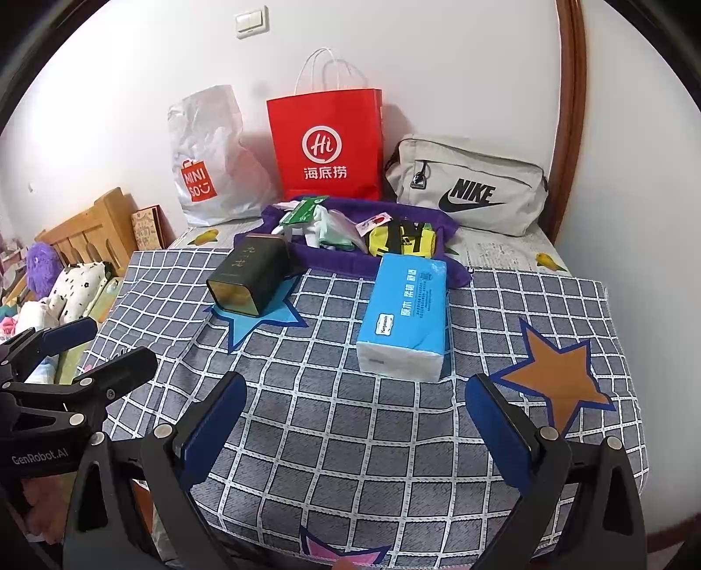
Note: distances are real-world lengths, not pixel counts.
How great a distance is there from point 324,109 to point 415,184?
0.798 feet

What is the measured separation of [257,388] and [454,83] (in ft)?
2.378

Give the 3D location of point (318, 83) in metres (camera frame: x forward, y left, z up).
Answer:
(0.494, 0.091, 0.519)

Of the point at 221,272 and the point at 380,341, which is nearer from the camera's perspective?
the point at 380,341

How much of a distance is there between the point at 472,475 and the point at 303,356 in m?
0.226

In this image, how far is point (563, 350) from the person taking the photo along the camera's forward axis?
28.8 cm

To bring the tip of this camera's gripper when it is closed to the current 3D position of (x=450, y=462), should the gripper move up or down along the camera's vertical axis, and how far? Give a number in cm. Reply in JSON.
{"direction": "down", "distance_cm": 11.2}

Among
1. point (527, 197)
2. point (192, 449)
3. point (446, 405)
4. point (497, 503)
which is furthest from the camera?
point (527, 197)

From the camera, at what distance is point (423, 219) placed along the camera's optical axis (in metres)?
0.504

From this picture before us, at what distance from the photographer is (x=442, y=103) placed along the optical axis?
49.9 cm

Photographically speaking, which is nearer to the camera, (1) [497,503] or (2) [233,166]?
(1) [497,503]

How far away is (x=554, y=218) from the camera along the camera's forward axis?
0.596 metres

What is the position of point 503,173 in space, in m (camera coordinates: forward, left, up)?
(0.460, -0.309, 0.262)

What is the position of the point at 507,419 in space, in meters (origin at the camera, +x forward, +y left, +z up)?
(0.073, -0.051, -0.040)

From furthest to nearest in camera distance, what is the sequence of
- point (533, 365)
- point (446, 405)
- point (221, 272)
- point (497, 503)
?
1. point (221, 272)
2. point (533, 365)
3. point (446, 405)
4. point (497, 503)

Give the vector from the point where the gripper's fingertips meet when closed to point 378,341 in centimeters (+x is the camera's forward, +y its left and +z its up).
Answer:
(12.9, -2.1, -0.5)

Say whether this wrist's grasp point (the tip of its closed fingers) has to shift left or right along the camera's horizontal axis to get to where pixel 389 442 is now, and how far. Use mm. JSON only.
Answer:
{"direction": "right", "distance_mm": 31}

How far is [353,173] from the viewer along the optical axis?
532mm

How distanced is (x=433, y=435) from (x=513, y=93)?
2.445ft

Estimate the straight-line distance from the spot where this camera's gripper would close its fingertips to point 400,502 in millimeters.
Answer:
153

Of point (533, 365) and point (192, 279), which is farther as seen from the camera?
point (192, 279)

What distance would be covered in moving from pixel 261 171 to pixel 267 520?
0.637 m

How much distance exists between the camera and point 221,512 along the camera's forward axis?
173mm

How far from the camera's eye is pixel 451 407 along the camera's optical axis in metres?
0.248

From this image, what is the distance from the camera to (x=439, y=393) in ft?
0.872

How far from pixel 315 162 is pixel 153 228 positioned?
694 mm

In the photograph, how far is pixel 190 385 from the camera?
27.6 cm
